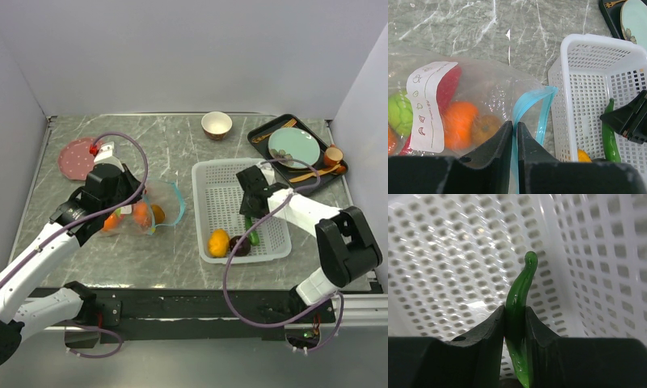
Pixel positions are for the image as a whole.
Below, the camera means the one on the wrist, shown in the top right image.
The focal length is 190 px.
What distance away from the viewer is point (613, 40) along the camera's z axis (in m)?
0.383

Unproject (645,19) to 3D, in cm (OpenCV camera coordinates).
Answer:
(42.0, -25.4, 61.0)

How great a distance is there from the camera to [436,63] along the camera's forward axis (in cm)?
30.7

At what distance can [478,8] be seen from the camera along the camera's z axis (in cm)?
38.1

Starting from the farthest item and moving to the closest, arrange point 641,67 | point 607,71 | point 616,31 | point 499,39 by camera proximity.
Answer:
point 616,31 > point 607,71 > point 641,67 > point 499,39

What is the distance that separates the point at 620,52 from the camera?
16.22 inches

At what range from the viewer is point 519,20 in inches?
16.46

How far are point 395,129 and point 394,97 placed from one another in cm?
4.2

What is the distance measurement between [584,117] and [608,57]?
148 millimetres

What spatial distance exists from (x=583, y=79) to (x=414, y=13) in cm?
38.3

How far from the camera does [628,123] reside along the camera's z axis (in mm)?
364

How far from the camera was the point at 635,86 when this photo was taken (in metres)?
0.448

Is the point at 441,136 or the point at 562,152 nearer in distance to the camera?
the point at 441,136

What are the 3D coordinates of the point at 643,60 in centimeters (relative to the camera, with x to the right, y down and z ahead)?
(29.5, -8.6, 43.0)

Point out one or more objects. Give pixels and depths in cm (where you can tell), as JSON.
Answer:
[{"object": "teal zipper", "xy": [523, 103]}, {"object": "brown kiwi", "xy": [486, 127]}, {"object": "clear zip-top bag", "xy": [465, 92]}, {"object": "green apple", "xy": [399, 113], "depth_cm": 24.4}, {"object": "green pepper", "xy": [611, 131]}, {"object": "red chili", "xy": [448, 85]}]

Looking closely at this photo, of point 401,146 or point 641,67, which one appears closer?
point 401,146

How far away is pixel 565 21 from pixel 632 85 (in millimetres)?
231

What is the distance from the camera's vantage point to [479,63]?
1.198 ft
